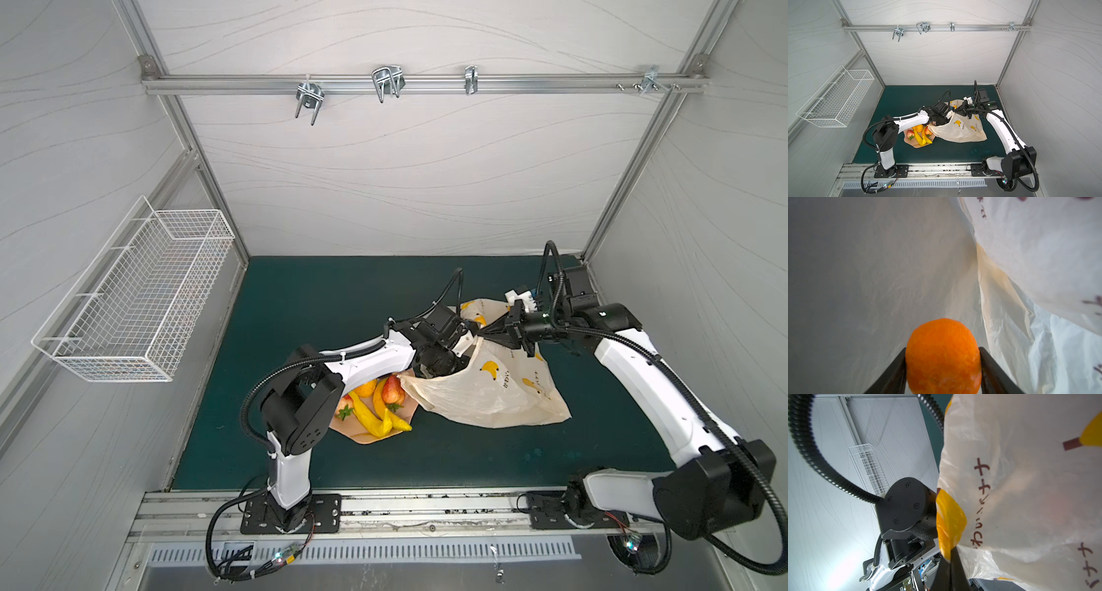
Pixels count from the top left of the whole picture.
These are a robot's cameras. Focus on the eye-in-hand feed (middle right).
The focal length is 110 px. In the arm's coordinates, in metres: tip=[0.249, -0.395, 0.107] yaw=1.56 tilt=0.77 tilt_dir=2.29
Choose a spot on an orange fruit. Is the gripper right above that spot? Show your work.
Orange fruit: pixel (943, 357)
Going straight down, the gripper lands at: (942, 357)
Error right in the picture ≈ -0.012 m
Error up in the picture ≈ 0.012 m
Picture right, in the arm's axes = (cos(yaw), sin(yaw)) = (cos(1.56), sin(1.56)) = (0.011, 1.000)
Picture up, in the arm's axes = (-sin(yaw), cos(yaw)) = (-1.000, 0.011)
Move = error right * picture right + error up * picture up = -0.012 * (0.011, 1.000) + 0.012 * (-1.000, 0.011) = (-0.012, -0.012) m
Goal = tip + move = (0.249, -0.395) + (-0.012, -0.012) = (0.237, -0.407) m
Distance to move = sqrt((-0.012)^2 + (-0.012)^2) = 0.017 m
Lined up (within 0.02 m)? 0.017 < 0.02, so yes
